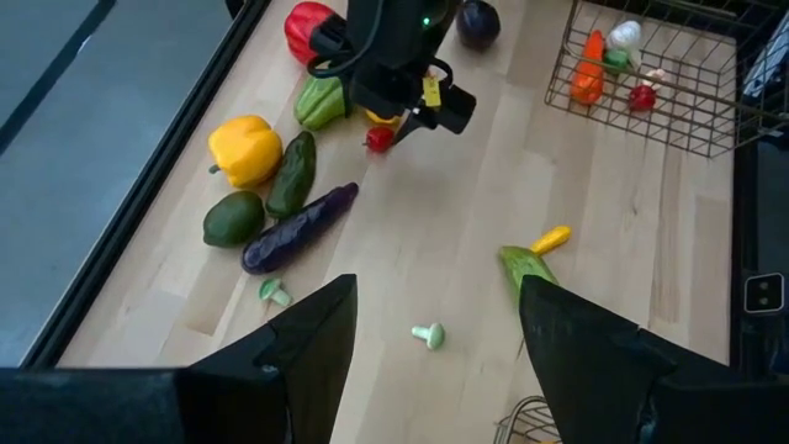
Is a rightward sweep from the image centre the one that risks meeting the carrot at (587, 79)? yes
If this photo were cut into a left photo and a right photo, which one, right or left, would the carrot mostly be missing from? left
